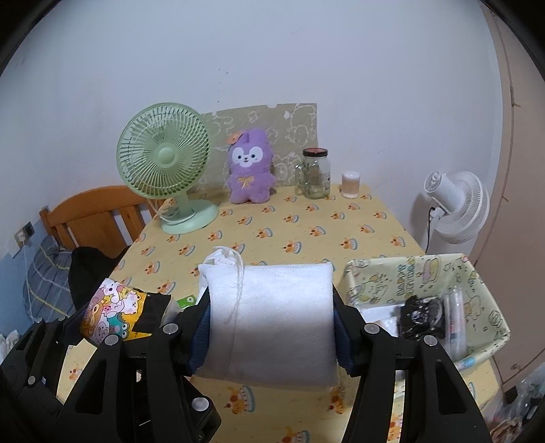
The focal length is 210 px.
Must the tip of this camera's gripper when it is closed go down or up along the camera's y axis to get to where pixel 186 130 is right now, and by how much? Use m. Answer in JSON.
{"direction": "up", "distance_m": 0.254}

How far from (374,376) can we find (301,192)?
0.625 metres

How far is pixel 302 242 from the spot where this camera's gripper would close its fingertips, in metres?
0.312

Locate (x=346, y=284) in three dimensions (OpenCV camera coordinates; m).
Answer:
(0.082, 0.053, 0.213)

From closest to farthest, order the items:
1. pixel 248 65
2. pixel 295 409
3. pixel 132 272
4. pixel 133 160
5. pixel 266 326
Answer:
pixel 266 326 < pixel 295 409 < pixel 133 160 < pixel 132 272 < pixel 248 65

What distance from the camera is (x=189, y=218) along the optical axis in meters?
0.525

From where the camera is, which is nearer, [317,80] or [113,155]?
[317,80]

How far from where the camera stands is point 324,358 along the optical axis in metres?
0.078

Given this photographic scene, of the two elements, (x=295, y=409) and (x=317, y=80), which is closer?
(x=295, y=409)

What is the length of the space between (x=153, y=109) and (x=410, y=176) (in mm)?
860

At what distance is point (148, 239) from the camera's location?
49.8cm

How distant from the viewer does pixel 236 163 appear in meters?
0.573

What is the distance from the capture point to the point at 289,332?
0.282 feet

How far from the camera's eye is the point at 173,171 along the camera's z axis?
0.394 m

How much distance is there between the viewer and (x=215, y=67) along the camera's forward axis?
1.554 feet

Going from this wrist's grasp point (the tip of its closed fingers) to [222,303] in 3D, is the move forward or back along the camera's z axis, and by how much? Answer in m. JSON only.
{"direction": "back", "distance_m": 0.033}

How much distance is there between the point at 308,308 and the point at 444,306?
0.245 meters

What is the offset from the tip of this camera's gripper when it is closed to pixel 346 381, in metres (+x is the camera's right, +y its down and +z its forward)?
(0.089, 0.137, 0.064)

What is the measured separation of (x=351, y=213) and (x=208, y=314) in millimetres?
489

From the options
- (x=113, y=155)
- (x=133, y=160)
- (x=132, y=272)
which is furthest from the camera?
(x=113, y=155)

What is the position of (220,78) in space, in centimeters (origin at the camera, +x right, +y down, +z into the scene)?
(-15.2, -47.7, 49.6)

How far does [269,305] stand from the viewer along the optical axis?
3.69 inches

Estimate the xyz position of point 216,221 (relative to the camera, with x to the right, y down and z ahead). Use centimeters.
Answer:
(-14.3, -3.5, 54.4)

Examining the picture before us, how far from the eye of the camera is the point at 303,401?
0.592 feet

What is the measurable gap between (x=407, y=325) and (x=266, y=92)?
66.0cm

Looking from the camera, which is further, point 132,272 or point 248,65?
point 248,65

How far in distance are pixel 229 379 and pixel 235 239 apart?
0.392m
